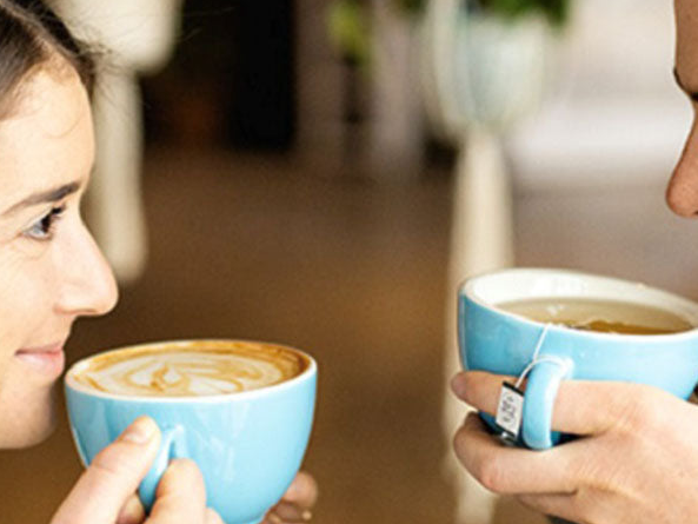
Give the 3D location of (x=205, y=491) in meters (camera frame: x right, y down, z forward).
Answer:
(-0.11, 0.17, 0.89)

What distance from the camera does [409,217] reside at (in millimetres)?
5596

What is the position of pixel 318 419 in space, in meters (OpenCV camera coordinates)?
(-0.09, 0.45, 3.38)

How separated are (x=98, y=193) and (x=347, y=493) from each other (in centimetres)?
173

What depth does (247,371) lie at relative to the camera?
40.3 inches

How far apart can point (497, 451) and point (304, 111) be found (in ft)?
20.1

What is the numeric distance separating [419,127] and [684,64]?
5570 mm

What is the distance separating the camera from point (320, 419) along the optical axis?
3383 mm

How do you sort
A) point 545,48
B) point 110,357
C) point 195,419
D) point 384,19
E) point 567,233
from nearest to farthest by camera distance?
point 195,419
point 110,357
point 545,48
point 567,233
point 384,19

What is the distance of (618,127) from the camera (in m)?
6.74

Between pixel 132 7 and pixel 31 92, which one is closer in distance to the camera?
pixel 31 92

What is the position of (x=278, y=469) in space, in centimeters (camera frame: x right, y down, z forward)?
(-6, 16, 94)

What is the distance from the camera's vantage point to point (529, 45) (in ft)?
7.64

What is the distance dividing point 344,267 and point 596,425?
3.93 metres

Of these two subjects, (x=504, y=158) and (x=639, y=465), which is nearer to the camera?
(x=639, y=465)

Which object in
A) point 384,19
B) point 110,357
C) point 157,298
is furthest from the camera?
point 384,19

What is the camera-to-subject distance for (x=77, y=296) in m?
1.02

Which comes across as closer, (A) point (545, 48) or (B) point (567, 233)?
(A) point (545, 48)

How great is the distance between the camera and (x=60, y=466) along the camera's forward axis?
121 inches

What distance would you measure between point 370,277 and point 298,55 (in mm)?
2605

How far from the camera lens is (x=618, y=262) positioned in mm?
4943

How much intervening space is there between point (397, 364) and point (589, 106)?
3.34 m

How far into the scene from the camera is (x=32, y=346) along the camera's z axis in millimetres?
1015
